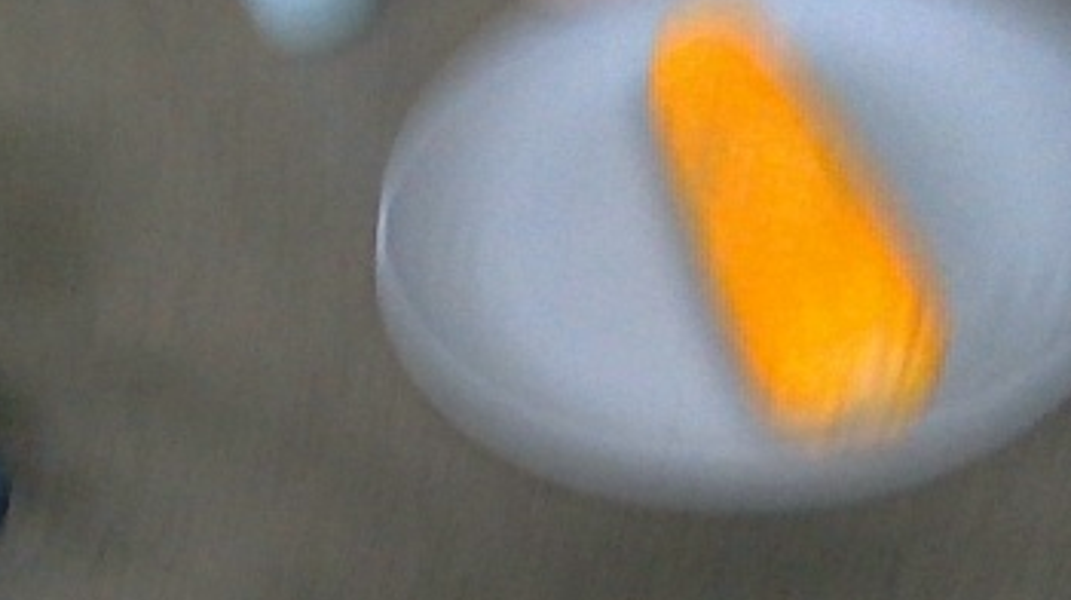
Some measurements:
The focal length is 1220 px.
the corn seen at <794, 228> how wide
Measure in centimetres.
5.1 centimetres

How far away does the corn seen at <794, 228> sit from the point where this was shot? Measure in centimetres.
That's 31.4 centimetres.

